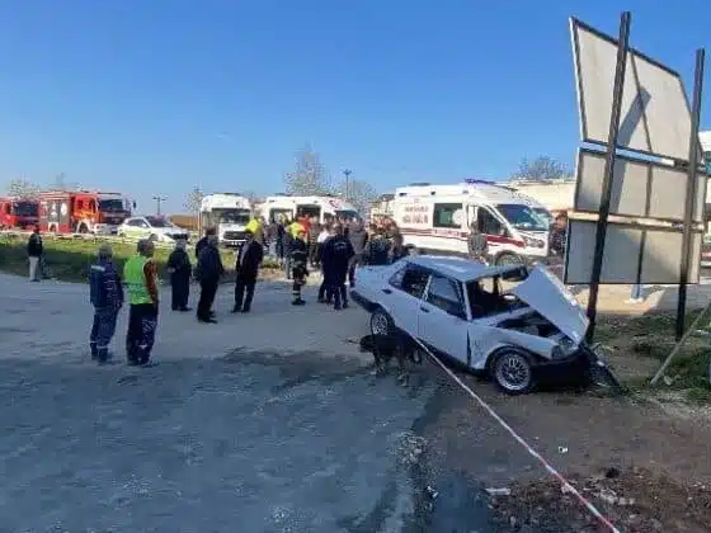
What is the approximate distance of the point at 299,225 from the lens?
18.5 m

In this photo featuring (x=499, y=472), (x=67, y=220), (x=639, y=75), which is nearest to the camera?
(x=499, y=472)

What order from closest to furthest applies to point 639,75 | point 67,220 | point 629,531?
point 629,531 → point 639,75 → point 67,220

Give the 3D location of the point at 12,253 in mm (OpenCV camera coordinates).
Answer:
(-13848, -536, 28198)

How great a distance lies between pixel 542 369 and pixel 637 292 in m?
8.38

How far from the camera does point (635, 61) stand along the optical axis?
9.56m

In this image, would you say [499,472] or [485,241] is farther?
[485,241]

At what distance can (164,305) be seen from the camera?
1456 cm

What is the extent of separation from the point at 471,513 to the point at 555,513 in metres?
0.56

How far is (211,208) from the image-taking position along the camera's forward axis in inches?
1181

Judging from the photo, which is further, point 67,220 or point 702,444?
point 67,220

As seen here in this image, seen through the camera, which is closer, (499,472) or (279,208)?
(499,472)

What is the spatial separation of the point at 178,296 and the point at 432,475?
9432 mm

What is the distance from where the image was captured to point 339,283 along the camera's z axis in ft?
45.7

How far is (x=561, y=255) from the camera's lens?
693 inches

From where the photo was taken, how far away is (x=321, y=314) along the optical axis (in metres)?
13.4

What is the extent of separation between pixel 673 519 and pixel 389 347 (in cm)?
448

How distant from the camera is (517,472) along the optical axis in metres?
5.32

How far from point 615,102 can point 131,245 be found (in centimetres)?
2447

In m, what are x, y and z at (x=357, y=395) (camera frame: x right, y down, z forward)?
(0.02, 1.42, 7.55)

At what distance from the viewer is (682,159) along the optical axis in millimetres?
10077

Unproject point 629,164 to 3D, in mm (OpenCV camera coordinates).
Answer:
(3685, -1376, 9132)

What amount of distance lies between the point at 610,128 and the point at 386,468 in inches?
216
